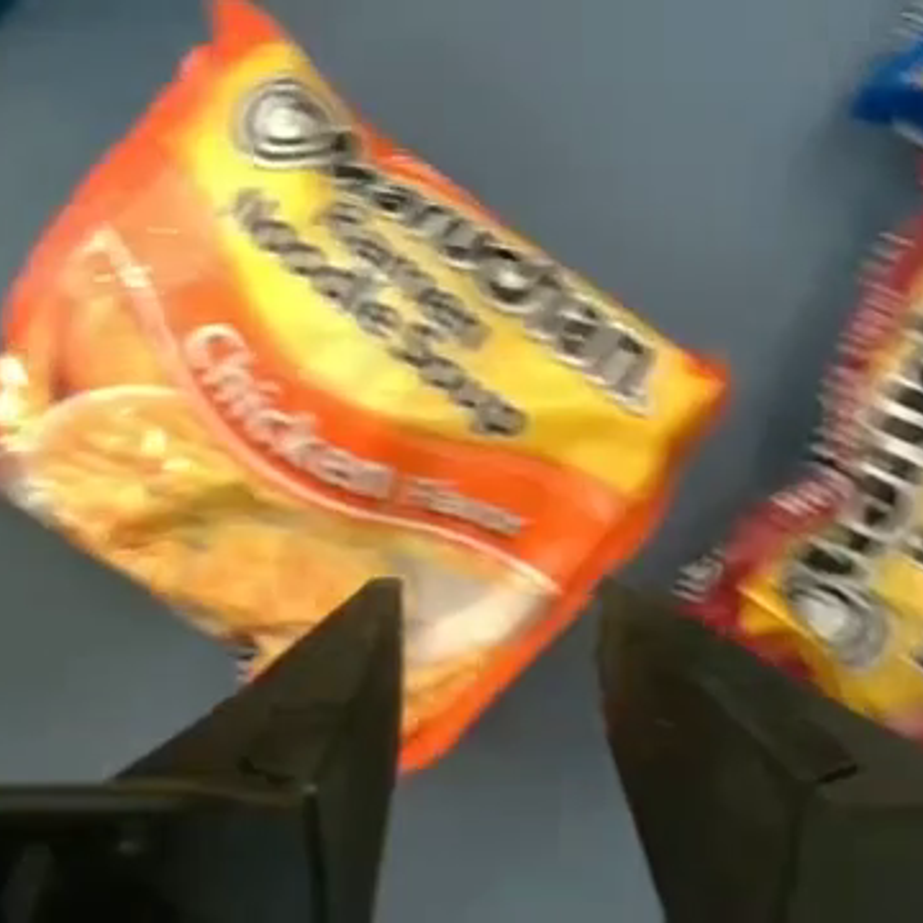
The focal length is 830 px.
what vertical direction in the picture gets the gripper closer to the packet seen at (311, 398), down or up? Answer: up
gripper needs to line up with the packet — move left or right? Answer: left
Will moving the gripper forward by 0.03 m undershoot the packet at the fingertips? Return a boolean. Answer: true
